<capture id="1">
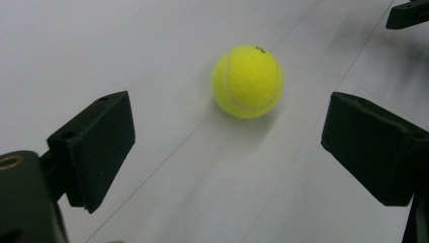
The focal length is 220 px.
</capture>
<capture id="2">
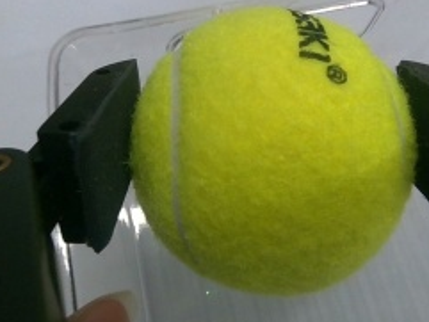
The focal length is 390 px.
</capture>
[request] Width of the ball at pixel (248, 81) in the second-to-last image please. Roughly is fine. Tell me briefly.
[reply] roughly 6 cm
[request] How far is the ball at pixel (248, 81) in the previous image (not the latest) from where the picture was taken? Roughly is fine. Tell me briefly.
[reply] I'd estimate 18 cm.
